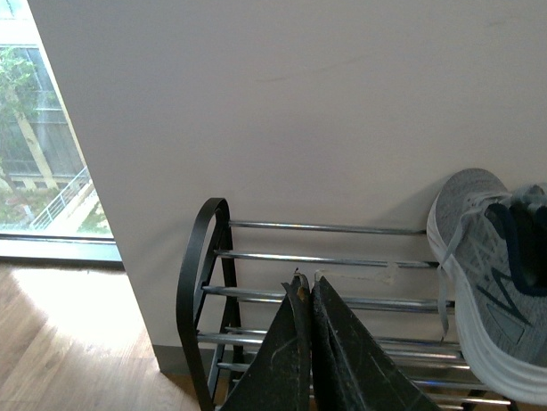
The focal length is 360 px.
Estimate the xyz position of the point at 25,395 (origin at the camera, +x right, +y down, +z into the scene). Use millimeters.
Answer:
(-548, 419, 776)

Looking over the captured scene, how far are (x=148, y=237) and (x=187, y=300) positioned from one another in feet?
0.83

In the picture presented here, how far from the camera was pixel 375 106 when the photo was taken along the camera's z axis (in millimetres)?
399

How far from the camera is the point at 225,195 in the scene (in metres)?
0.48

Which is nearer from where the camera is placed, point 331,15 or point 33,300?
point 331,15

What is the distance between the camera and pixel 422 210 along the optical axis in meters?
0.47

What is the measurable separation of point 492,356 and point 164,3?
0.43m

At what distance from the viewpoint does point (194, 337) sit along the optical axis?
318 mm

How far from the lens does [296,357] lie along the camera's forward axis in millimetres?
66

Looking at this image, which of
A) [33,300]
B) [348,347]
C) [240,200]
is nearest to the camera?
[348,347]

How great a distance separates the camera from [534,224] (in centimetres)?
29.3

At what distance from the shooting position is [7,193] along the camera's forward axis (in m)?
1.12

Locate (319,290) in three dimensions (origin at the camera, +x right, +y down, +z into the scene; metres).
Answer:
(0.011, 0.021, 0.087)

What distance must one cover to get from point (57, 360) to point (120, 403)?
0.22 meters

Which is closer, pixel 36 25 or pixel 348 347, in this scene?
pixel 348 347

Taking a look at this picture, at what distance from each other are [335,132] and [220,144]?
0.14m

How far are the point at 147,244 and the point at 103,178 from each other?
0.12 meters

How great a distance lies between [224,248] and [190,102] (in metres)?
0.18

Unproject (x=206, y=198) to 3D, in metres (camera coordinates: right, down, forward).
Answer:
(-0.092, -0.010, 0.488)

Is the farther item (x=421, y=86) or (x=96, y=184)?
(x=96, y=184)

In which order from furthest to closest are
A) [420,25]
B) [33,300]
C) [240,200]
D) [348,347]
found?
[33,300] > [240,200] > [420,25] > [348,347]

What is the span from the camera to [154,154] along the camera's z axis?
1.491 ft

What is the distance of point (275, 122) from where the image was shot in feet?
1.38
